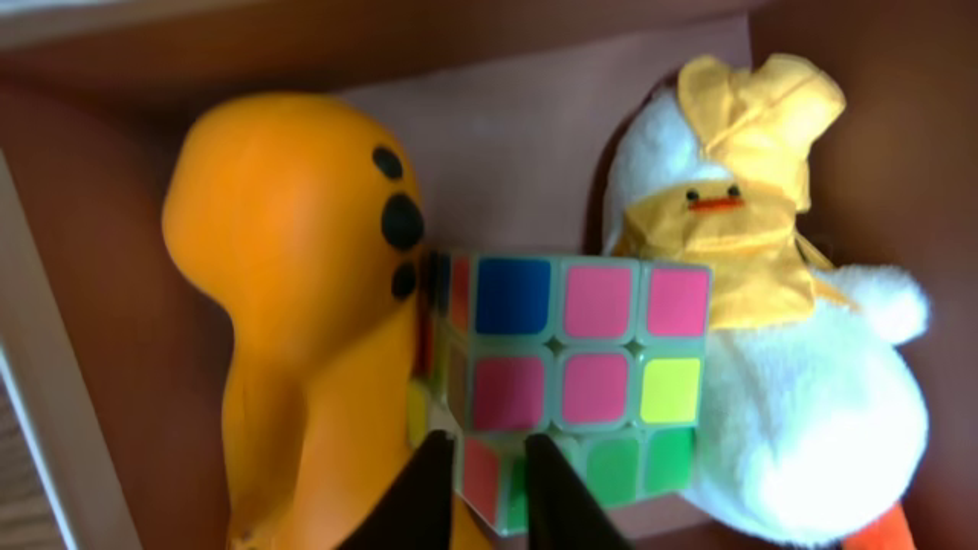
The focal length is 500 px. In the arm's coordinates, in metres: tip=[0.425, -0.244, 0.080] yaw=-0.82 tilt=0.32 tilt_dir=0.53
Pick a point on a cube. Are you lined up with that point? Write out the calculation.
Cube: pixel (596, 384)
Spot straight below the gripper: (485, 445)
Error right in the image ≈ 0.025 m
Error up in the image ≈ 0.009 m
Image right, in the arm's axes = (cos(yaw), sin(yaw)) = (cos(-0.82), sin(-0.82)) = (0.682, -0.731)
Image up, in the arm's axes = (-sin(yaw), cos(yaw)) = (0.731, 0.682)
Move = error right · image right + error up · image up = 0.025 · (0.682, -0.731) + 0.009 · (0.731, 0.682) = (0.024, -0.012) m
New position = tip + move = (0.425, -0.244) + (0.024, -0.012) = (0.449, -0.256) m
Distance to move = √(0.024² + (-0.012)²) = 0.027 m
Lined up (within 0.02 m)? 0.027 ≥ 0.02, so no
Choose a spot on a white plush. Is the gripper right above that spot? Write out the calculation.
White plush: pixel (813, 413)
Spot straight below the gripper: (485, 445)
Error right in the image ≈ 0.073 m
Error up in the image ≈ 0.003 m
Image right, in the arm's axes = (cos(yaw), sin(yaw)) = (cos(-0.82), sin(-0.82)) = (0.682, -0.731)
Image up, in the arm's axes = (-sin(yaw), cos(yaw)) = (0.731, 0.682)
Move = error right · image right + error up · image up = 0.073 · (0.682, -0.731) + 0.003 · (0.731, 0.682) = (0.052, -0.051) m
New position = tip + move = (0.425, -0.244) + (0.052, -0.051) = (0.477, -0.295) m
Distance to move = √(0.052² + (-0.051)²) = 0.073 m
Lined up (within 0.02 m)? 0.073 ≥ 0.02, so no
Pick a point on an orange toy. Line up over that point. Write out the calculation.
Orange toy: pixel (294, 223)
Spot straight below the gripper: (485, 445)
Error right in the image ≈ -0.041 m
Error up in the image ≈ 0.042 m
Image right, in the arm's axes = (cos(yaw), sin(yaw)) = (cos(-0.82), sin(-0.82)) = (0.682, -0.731)
Image up, in the arm's axes = (-sin(yaw), cos(yaw)) = (0.731, 0.682)
Move = error right · image right + error up · image up = -0.041 · (0.682, -0.731) + 0.042 · (0.731, 0.682) = (0.003, 0.059) m
New position = tip + move = (0.425, -0.244) + (0.003, 0.059) = (0.428, -0.185) m
Distance to move = √(0.003² + 0.059²) = 0.059 m
Already lined up (within 0.02 m)? 0.059 ≥ 0.02, so no
